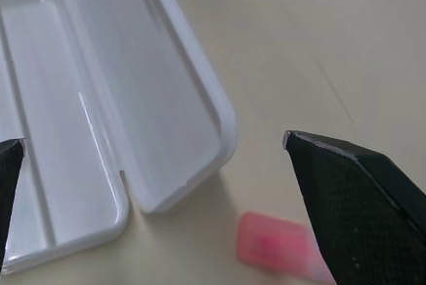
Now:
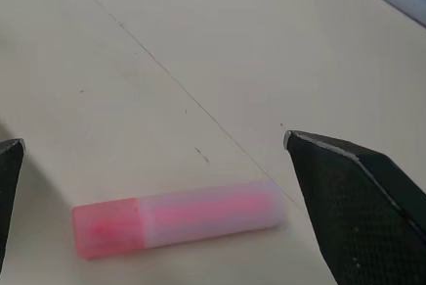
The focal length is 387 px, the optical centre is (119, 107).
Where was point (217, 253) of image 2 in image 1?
out of view
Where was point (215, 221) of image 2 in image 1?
hidden
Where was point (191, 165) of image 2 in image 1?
hidden
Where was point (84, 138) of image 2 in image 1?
[260, 152]
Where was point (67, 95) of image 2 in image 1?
[253, 107]
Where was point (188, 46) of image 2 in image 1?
[377, 103]
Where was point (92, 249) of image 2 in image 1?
[253, 255]
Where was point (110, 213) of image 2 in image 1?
[280, 230]
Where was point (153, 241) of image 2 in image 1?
[311, 272]
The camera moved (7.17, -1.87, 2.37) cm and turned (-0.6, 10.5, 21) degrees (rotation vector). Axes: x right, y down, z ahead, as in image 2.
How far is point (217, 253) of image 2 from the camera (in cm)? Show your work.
In image 1: out of view, so can't triangulate
Estimated depth ≈ 20.9 cm
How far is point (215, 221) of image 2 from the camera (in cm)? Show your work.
In image 1: hidden, so can't triangulate
Estimated depth ≈ 20.7 cm
